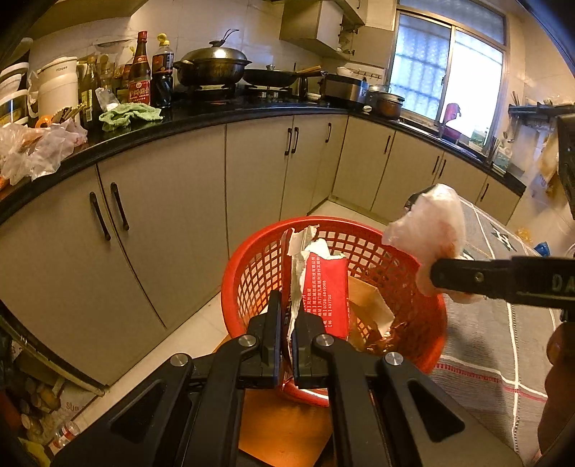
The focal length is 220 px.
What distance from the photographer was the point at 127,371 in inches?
22.84

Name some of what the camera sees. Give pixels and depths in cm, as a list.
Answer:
- crumpled green cloth (129, 115): 39.0 cm
- lidded metal wok (212, 65): 59.9 cm
- curved black countertop (201, 117): 48.6 cm

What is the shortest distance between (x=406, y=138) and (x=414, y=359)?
4.937 feet

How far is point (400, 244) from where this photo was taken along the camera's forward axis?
0.132 metres

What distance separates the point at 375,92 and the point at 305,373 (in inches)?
78.18

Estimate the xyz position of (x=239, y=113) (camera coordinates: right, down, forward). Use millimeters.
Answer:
(-143, -387, 591)

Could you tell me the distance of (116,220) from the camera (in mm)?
408

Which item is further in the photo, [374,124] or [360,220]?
[360,220]

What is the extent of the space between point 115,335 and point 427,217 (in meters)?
0.805

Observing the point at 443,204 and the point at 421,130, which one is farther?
the point at 421,130

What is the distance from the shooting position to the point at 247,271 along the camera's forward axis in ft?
0.688

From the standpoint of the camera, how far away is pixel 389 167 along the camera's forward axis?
1.391 m

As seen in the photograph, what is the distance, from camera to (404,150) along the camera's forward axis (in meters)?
1.266

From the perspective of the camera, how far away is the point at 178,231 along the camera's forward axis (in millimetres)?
611

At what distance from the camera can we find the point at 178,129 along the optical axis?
447 mm

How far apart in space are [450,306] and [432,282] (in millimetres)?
103

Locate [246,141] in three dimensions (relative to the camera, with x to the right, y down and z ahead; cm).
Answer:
(-13.2, -33.0, 68.8)

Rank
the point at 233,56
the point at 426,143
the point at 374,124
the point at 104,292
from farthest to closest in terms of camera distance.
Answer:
the point at 374,124 > the point at 426,143 > the point at 233,56 > the point at 104,292
